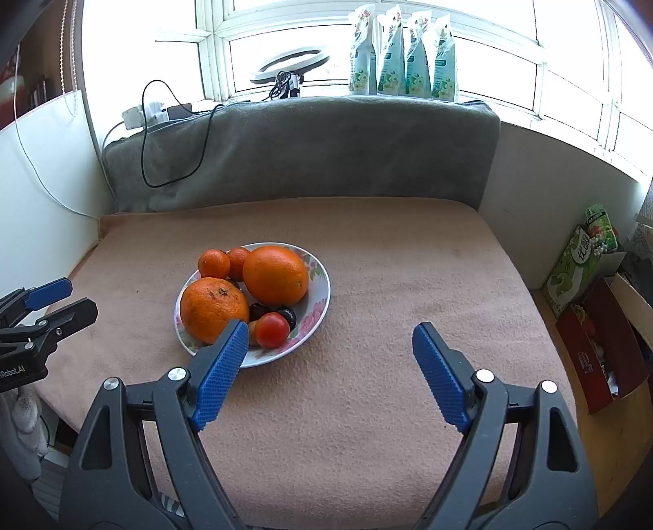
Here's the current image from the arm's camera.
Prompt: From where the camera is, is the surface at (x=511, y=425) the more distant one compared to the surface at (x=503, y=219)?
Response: no

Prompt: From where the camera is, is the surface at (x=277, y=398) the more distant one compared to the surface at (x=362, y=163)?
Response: no

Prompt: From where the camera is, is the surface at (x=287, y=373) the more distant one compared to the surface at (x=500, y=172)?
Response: no

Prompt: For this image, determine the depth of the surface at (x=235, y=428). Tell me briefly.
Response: Around 172 mm.

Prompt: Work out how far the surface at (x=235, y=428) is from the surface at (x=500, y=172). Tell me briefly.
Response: About 545 mm.

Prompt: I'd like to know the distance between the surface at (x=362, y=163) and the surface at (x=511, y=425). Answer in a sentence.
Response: It comes to 414 mm.

